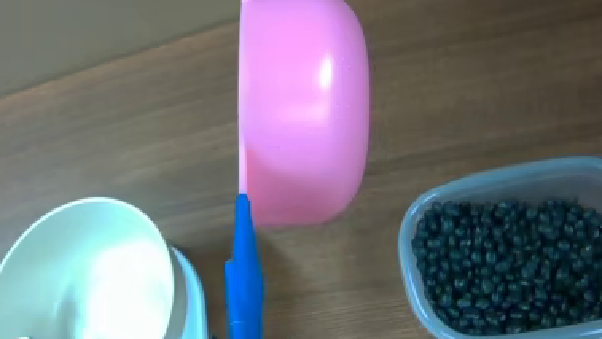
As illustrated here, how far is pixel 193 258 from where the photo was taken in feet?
1.571

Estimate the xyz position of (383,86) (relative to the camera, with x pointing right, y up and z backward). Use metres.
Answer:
(0.078, 0.080, -0.514)

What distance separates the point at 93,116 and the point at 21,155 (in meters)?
0.101

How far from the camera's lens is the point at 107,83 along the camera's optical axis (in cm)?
61.0

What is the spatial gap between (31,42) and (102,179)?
19.3 centimetres

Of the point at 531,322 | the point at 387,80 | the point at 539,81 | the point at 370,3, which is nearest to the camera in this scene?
the point at 531,322

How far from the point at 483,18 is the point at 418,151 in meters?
0.158

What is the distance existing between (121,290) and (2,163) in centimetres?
28.2

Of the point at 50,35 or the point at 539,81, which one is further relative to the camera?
the point at 50,35

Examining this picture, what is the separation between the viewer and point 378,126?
496 millimetres

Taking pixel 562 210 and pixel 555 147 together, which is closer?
pixel 562 210

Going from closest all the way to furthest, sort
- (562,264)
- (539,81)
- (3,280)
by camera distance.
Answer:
(562,264) → (3,280) → (539,81)

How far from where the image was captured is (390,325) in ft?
1.356

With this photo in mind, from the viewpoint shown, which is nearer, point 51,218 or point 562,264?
point 562,264

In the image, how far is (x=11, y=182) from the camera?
1.894 ft

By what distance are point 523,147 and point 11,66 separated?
576 mm

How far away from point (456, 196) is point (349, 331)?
139 millimetres

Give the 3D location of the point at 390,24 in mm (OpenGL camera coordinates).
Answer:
(91, 149, -545)

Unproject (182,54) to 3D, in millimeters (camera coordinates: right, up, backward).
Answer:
(-140, 134, -599)

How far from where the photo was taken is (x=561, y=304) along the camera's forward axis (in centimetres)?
35.2

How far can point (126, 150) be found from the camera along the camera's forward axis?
557 millimetres

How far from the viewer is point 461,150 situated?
0.466 meters

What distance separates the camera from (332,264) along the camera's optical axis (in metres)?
0.446
